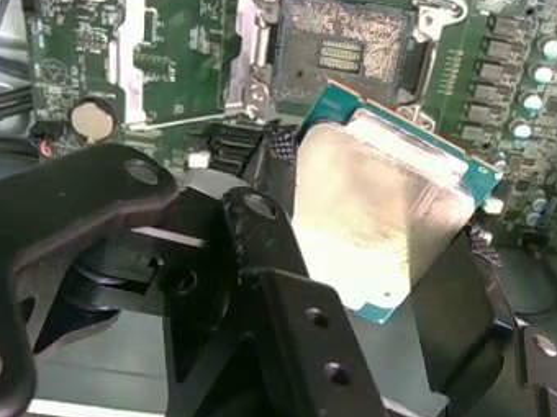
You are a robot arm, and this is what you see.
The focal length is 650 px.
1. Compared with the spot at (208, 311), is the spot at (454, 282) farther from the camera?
Yes.
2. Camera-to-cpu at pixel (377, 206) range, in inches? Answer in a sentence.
The cpu at pixel (377, 206) sits 5.6 inches from the camera.
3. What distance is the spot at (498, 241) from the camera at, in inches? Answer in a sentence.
Measured from the camera, the spot at (498, 241) is 13.7 inches away.
